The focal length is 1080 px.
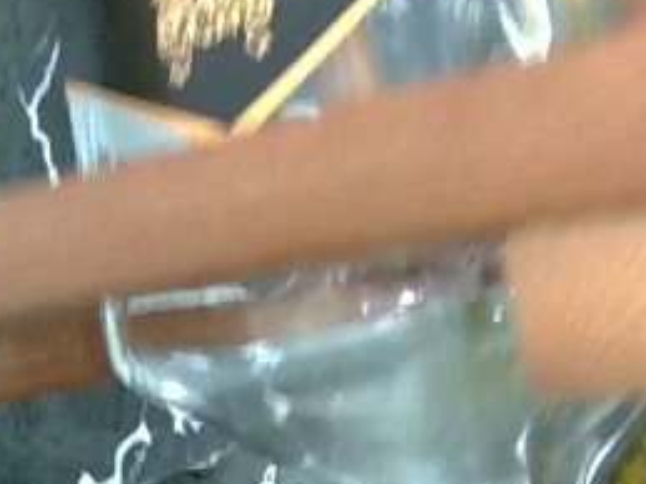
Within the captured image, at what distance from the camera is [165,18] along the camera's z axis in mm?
113

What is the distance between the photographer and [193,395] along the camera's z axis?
119 mm

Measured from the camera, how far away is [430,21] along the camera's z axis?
0.328ft

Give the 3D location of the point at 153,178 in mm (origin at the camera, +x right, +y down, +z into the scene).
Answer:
(-10, -4, 69)

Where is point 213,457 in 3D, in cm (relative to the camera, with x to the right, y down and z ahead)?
(-2.7, 5.5, 27.6)

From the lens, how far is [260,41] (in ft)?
0.35

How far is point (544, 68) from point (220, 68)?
0.06 m

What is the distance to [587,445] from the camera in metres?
0.12

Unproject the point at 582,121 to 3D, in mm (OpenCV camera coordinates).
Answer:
(13, -6, 51)

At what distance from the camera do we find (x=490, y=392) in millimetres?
106

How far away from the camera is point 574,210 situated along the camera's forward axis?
5.2 cm

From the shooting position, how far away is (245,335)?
10.9cm

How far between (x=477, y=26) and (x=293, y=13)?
0.02 metres

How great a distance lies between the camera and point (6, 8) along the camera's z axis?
27.8 cm
